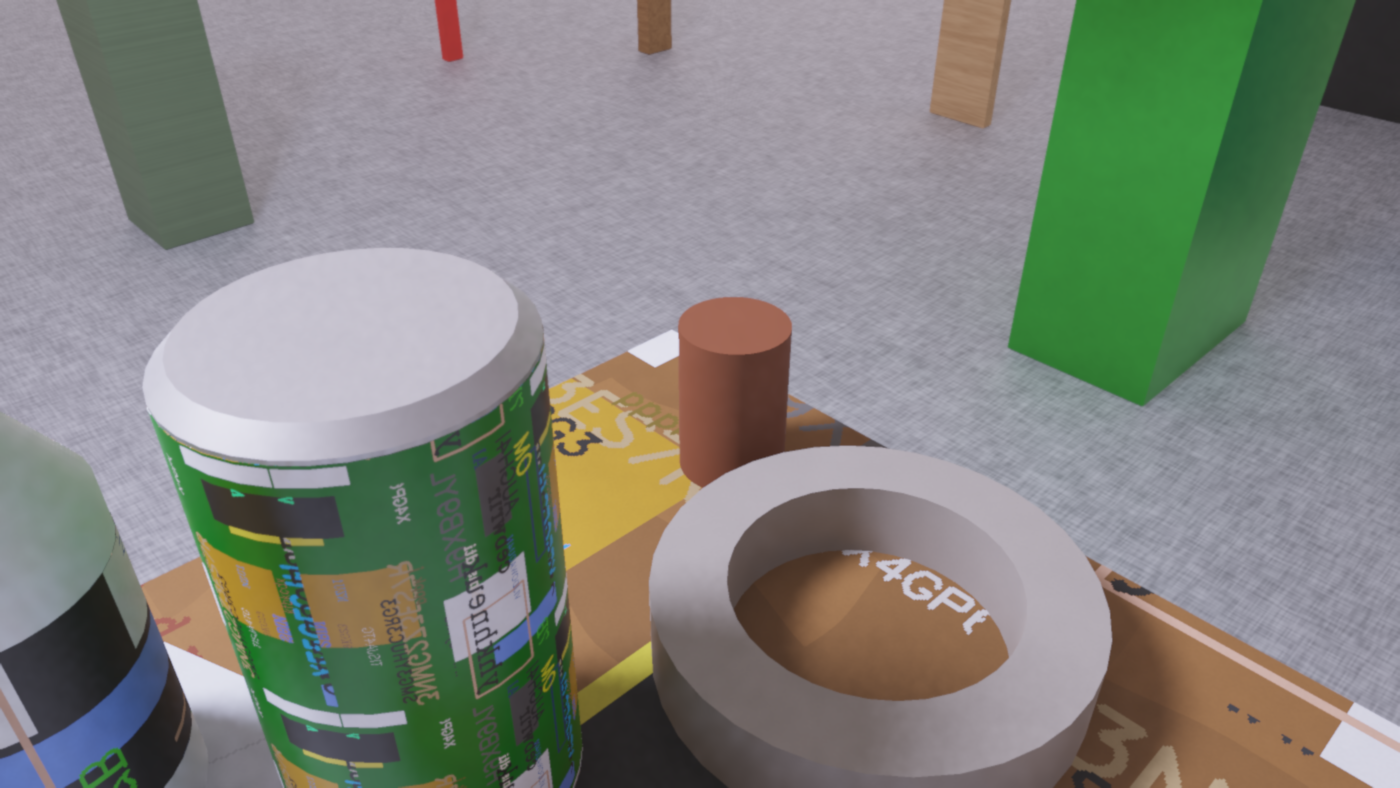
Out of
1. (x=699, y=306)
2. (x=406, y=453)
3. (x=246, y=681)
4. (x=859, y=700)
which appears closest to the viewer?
(x=406, y=453)

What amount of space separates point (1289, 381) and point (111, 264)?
216.3 centimetres

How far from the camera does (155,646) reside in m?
0.22

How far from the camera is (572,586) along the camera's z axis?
30.0 cm

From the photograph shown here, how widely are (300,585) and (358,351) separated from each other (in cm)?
3.9

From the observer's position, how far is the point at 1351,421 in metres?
1.63

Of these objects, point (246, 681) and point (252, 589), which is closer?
point (252, 589)

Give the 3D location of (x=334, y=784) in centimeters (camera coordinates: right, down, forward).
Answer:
(-6.9, 7.4, 19.9)

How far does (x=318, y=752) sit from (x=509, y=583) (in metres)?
0.05

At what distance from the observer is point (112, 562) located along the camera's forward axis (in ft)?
0.67

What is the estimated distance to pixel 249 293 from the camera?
0.19 meters

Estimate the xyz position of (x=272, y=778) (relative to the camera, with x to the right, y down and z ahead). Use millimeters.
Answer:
(-100, 90, 245)

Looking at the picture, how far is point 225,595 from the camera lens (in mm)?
180

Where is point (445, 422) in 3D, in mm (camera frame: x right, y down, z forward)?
(-39, 4, 160)

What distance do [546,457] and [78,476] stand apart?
0.09 metres

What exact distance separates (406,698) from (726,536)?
0.378 feet

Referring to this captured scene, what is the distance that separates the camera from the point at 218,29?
135.40 inches

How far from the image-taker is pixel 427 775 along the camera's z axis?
197mm

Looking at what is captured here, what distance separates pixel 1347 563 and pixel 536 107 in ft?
7.15

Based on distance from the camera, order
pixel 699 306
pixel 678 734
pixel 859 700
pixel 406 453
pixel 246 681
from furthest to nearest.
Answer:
pixel 699 306
pixel 678 734
pixel 859 700
pixel 246 681
pixel 406 453

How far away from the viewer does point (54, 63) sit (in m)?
3.13

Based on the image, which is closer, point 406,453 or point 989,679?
point 406,453
